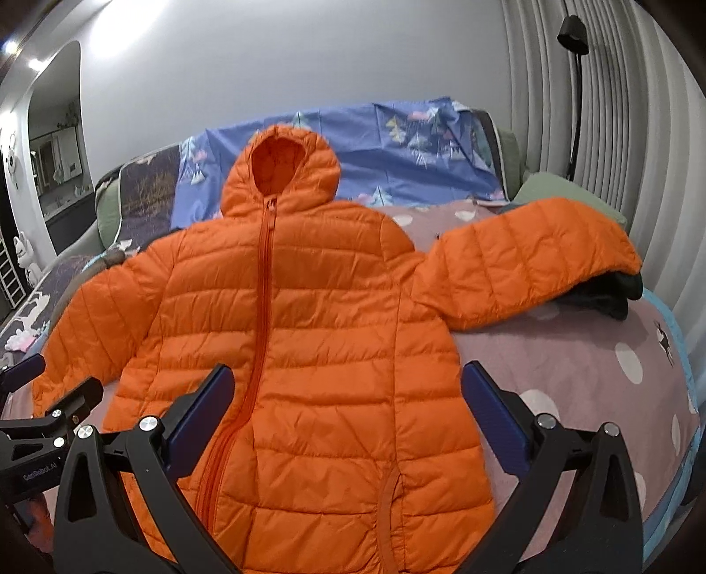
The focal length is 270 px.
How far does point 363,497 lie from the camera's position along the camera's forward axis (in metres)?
0.149

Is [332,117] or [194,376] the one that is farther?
[332,117]

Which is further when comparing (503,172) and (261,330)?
(503,172)

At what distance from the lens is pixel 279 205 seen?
0.374m

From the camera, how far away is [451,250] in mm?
352

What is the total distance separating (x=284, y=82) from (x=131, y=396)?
1.366 m

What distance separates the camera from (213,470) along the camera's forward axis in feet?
0.506

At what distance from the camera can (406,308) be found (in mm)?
309

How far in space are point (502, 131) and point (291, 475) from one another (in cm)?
148.6

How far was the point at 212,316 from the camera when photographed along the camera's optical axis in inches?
11.82

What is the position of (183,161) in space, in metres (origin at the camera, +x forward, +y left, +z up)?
(0.992, 0.790, 0.598)

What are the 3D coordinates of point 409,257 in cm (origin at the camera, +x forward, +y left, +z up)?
(38.9, -8.5, 4.6)

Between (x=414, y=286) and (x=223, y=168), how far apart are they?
3.545 ft

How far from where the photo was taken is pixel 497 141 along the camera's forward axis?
1.005m

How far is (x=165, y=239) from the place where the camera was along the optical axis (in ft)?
1.161

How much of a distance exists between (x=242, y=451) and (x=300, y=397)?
74 mm

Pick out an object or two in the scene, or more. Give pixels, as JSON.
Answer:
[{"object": "dark garment", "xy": [609, 295]}]

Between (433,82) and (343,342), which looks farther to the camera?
(433,82)
